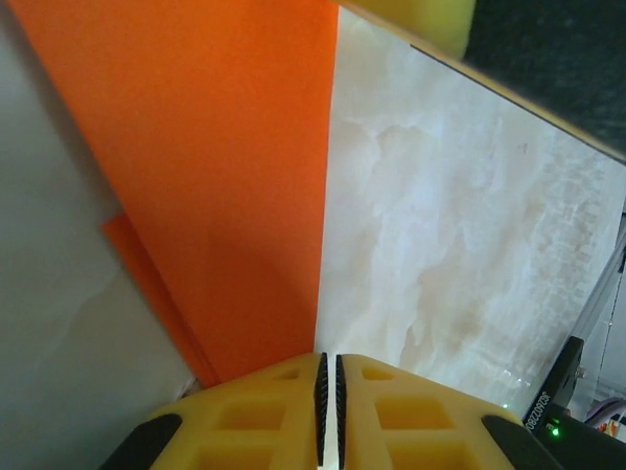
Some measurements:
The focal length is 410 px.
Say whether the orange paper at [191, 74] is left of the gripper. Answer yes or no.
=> Yes
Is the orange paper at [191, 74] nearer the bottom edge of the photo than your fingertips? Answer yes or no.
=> No
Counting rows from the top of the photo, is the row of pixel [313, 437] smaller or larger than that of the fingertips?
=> Larger
